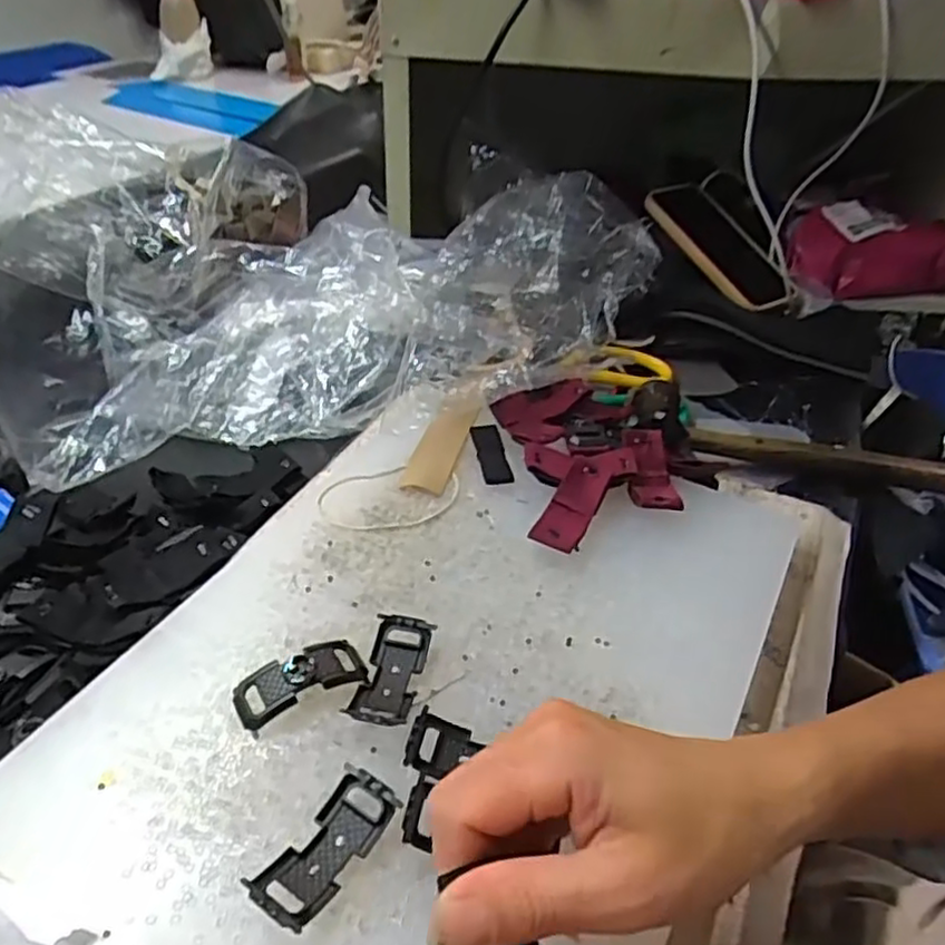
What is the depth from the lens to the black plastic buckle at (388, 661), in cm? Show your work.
Edges: (407, 616), (370, 723)
Real span across the line of sight ≈ 5.1 cm
Span in pixels = √((407 - 370)² + (723 - 616)²) = 113 px
Focal length ≈ 760 px
Depth = focal length × real span / span in pixels = 760 × 5.1 / 113 = 34.3 cm
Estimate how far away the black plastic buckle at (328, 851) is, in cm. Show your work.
Edges: (385, 783), (264, 912)
Real span across the line of sight ≈ 6.5 cm
Span in pixels = √((385 - 264)² + (912 - 783)²) = 177 px
Depth = focal length × real span / span in pixels = 760 × 6.5 / 177 = 27.9 cm
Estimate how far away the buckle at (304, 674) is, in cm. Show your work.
Edges: (235, 711), (358, 653)
Real span across the line of sight ≈ 6.1 cm
Span in pixels = √((358 - 235)² + (711 - 653)²) = 136 px
Depth = focal length × real span / span in pixels = 760 × 6.1 / 136 = 34.1 cm
